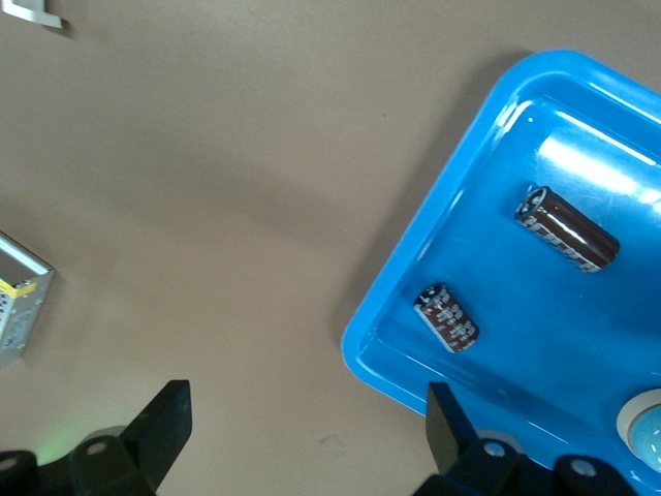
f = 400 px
### In the wrist view, how should the gripper be shifted to sit in line with the dark brown capacitor at pixel (544, 214)?
14.6 centimetres right, then 7.8 centimetres up

### In the wrist view, how should the gripper be shifted to sit in line with the perforated metal box at pixel (26, 276)?
26.8 centimetres left, then 2.3 centimetres up

### Would you say the blue tray at pixel (565, 350) is less than 58 centimetres from the gripper's fingertips? (Y/N)
Y

